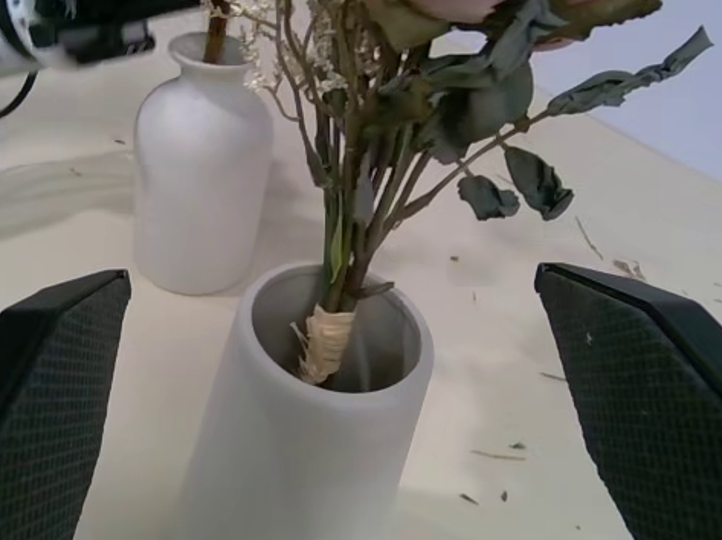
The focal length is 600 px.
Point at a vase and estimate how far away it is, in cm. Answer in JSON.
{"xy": [284, 511], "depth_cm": 18.3}
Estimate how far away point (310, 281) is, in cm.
19.5
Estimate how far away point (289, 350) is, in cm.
19.9
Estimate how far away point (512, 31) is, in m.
0.129
